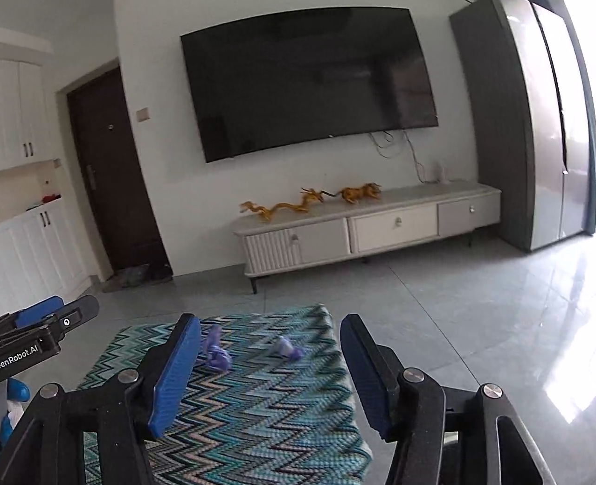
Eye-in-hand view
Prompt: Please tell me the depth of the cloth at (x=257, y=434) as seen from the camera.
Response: 36.4 cm.

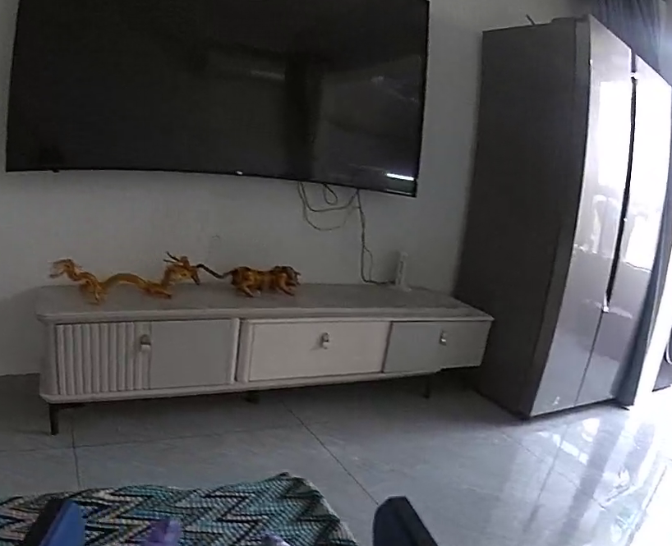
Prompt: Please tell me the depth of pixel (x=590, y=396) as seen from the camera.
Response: 233.3 cm.

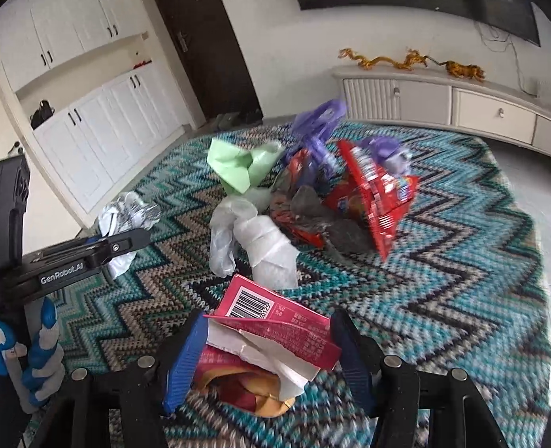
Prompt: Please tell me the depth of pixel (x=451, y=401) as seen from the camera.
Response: 4.6 cm.

